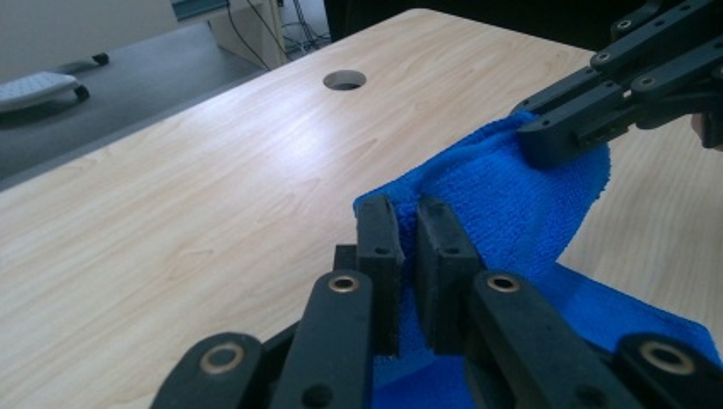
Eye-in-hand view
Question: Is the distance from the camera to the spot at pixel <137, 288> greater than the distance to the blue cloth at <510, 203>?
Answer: yes

